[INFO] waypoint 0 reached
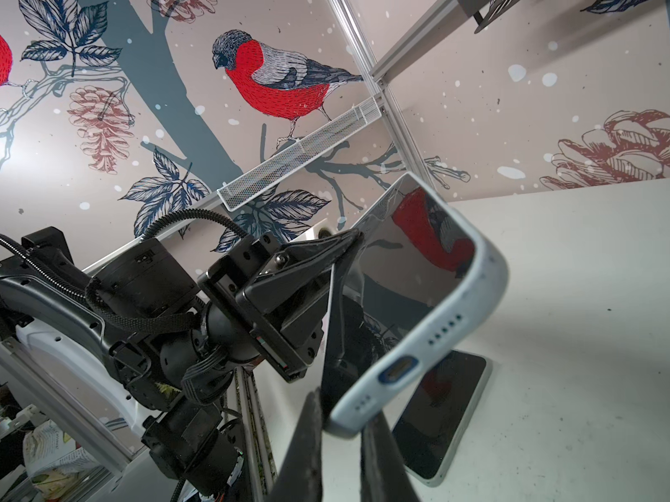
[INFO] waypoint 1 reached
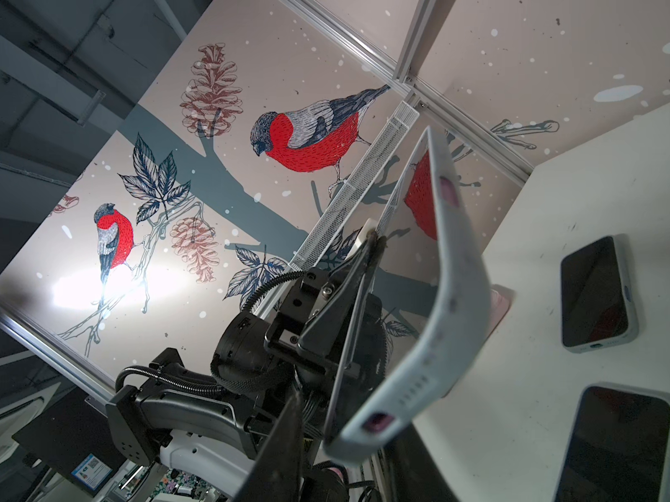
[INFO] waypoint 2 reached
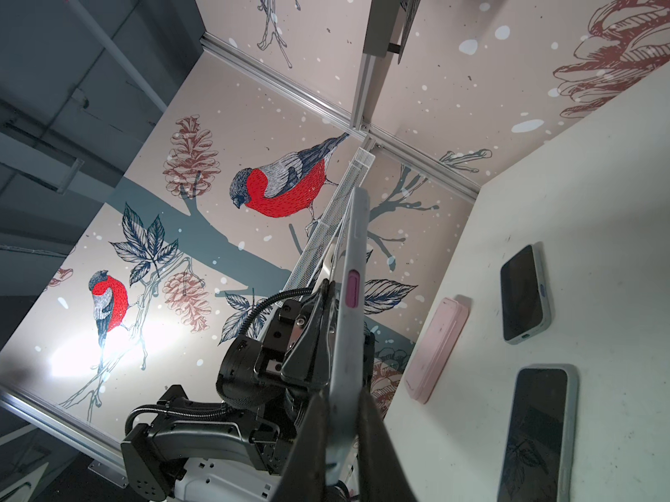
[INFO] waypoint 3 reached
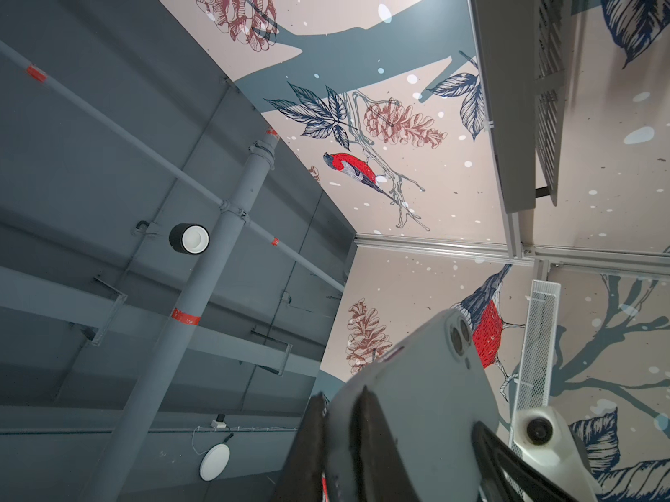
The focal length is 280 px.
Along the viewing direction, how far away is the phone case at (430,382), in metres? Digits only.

0.137

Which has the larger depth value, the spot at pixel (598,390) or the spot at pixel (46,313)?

spot at pixel (46,313)

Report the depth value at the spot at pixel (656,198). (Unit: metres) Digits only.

0.484

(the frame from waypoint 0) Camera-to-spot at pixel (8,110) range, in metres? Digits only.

0.558

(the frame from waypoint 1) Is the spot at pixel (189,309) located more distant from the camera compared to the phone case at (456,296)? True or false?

True.

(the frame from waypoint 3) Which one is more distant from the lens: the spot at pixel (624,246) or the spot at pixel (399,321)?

spot at pixel (399,321)

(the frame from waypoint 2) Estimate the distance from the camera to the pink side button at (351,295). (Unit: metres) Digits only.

0.122

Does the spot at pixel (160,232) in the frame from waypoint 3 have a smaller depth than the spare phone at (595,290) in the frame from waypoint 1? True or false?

False.

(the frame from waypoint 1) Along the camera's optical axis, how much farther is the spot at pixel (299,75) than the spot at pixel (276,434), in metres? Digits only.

0.687

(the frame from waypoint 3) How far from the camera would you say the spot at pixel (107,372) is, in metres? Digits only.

2.151

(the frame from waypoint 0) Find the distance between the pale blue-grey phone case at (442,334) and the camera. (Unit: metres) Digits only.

0.070

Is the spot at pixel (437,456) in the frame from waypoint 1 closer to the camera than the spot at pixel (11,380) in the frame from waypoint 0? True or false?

True.

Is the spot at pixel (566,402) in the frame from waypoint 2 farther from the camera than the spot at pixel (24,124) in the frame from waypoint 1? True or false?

False.

